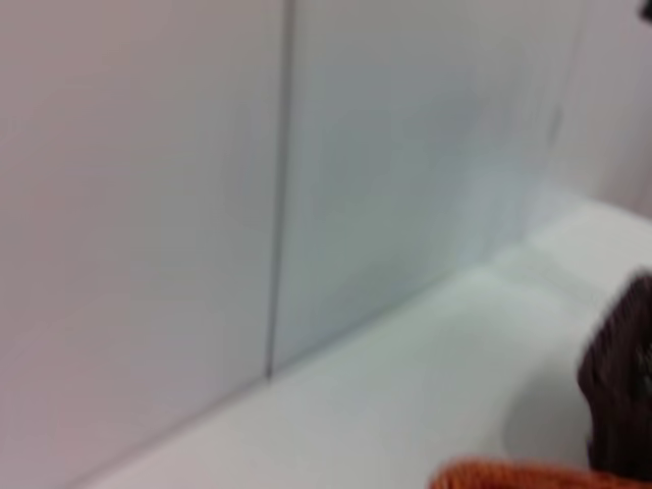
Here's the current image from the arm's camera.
> Relative to the pale wall at (153,204), how far back does the surface at (488,352) sit, in cm? Tell me briefly.
By about 23.0 cm.
> If I'm looking through this camera, how far away is the surface at (246,21), in cm? Answer in a sentence.
Its depth is about 37.2 cm.
> Depth to the surface at (548,297), please. [cm] Tell me briefly.
Roughly 71.5 cm.
> Measure the surface at (548,297) to the pale wall at (153,204), straight line. [cm] Answer in a sentence.
I get 50.1 cm.
> what's the real distance the surface at (460,418) to the surface at (488,352)
[cm] Tell me briefly.
10.8 cm or so.
> Which is nearest the camera out of the surface at (599,251) and the surface at (460,418)? Tell me briefly.
the surface at (460,418)
